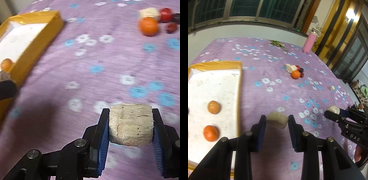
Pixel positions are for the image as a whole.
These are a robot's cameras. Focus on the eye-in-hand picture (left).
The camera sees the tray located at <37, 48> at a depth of 301 mm.
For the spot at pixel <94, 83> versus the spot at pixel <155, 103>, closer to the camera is the spot at pixel <155, 103>.
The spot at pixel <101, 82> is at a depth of 234 mm.
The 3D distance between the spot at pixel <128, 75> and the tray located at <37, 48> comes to 192 mm.
